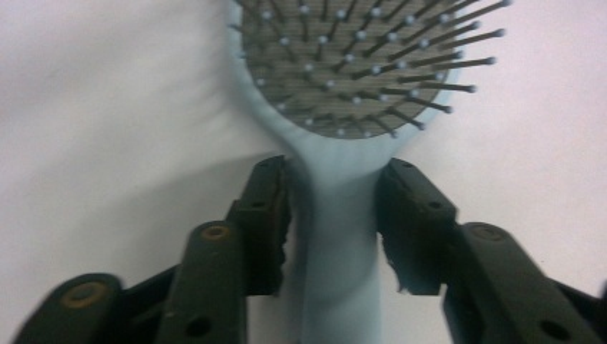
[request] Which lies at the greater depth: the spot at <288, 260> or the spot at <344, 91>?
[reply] the spot at <288, 260>
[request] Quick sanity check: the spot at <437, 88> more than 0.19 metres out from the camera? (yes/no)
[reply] no
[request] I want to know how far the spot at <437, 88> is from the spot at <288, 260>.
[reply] 0.072 metres
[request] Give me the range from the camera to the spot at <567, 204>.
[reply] 0.120 metres
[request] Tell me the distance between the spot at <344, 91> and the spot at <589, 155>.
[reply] 0.106 metres
